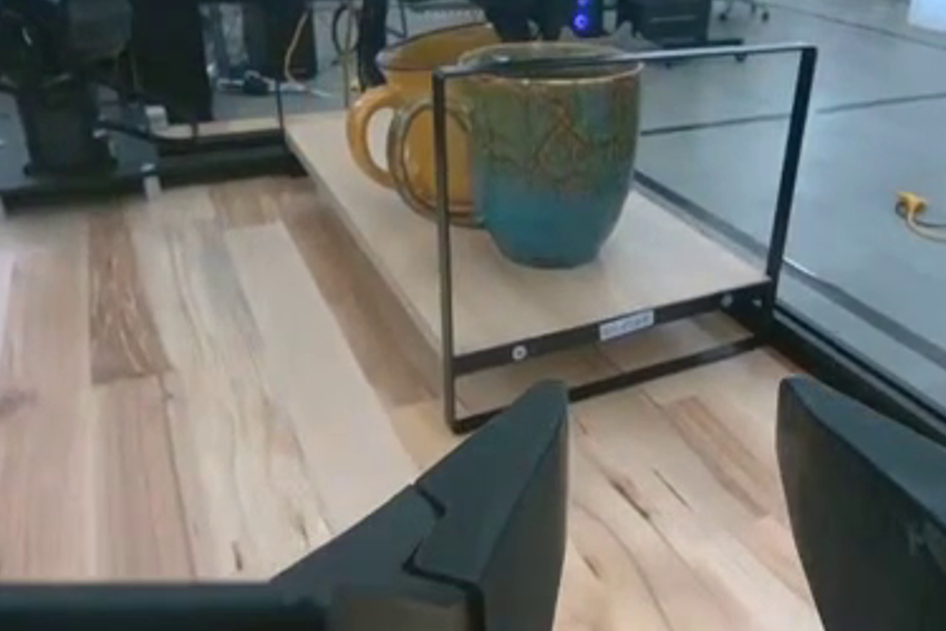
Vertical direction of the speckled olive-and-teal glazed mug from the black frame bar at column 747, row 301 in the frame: up
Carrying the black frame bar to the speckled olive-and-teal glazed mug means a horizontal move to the left in the frame.
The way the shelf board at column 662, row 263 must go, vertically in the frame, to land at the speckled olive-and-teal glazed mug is up.
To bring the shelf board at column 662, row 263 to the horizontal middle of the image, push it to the left.
